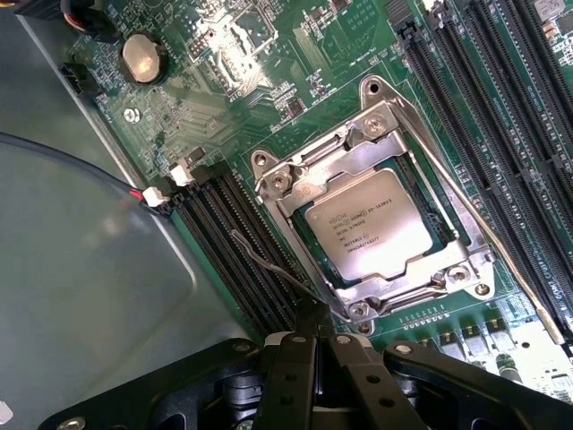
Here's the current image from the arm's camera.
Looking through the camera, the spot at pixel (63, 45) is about 17.4 cm away.
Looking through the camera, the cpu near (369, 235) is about 14.8 cm away.
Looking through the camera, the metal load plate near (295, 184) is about 15.2 cm away.
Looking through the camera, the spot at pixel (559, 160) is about 12.1 cm away.
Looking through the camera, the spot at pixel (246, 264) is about 18.0 cm away.
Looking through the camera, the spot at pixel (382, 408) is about 7.1 cm away.
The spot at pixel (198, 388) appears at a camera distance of 8.8 cm.
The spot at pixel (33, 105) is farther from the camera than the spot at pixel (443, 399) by 6.6 cm.
